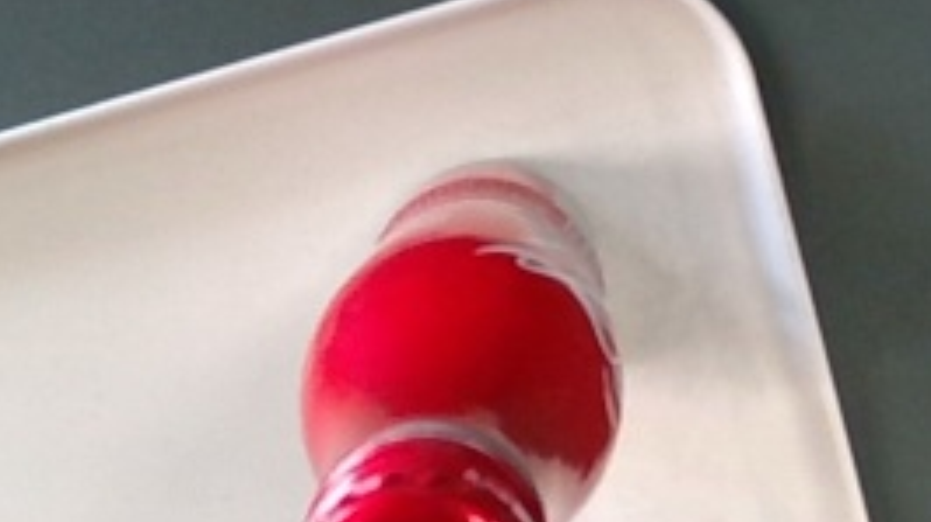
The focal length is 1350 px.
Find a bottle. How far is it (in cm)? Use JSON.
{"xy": [463, 383], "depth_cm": 16.8}
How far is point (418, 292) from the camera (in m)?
0.181
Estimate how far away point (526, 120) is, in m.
0.313
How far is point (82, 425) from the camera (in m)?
0.330
